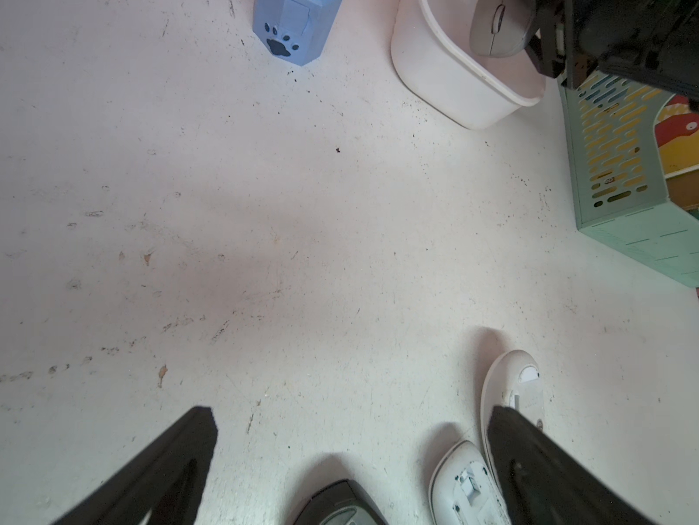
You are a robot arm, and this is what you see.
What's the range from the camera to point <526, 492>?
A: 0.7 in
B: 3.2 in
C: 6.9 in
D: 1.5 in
B
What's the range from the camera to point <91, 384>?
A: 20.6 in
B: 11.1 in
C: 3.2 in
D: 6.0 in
D
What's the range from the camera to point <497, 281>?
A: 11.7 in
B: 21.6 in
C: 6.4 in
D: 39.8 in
A
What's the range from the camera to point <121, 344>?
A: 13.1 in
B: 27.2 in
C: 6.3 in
C
